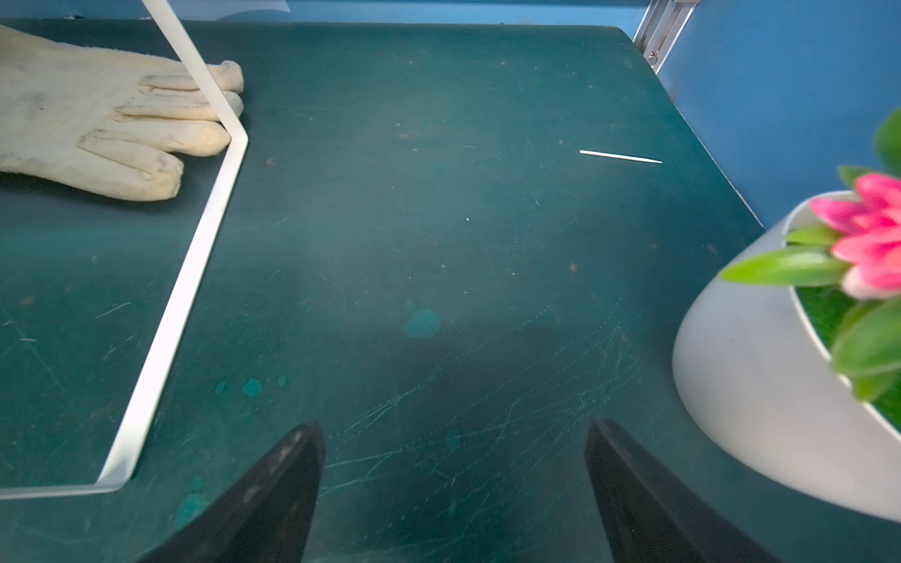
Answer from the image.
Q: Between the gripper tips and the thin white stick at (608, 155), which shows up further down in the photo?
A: In the photo, the gripper tips appear further down.
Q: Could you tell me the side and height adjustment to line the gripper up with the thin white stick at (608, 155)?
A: 12.4 centimetres right and 5.2 centimetres up to line up with the thin white stick at (608, 155).
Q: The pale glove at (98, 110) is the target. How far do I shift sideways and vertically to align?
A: 24.6 centimetres left and 8.2 centimetres up to line up with the pale glove at (98, 110).
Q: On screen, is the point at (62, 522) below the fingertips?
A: Yes.
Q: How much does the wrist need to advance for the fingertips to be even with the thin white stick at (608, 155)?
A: Roughly 20.2 centimetres.
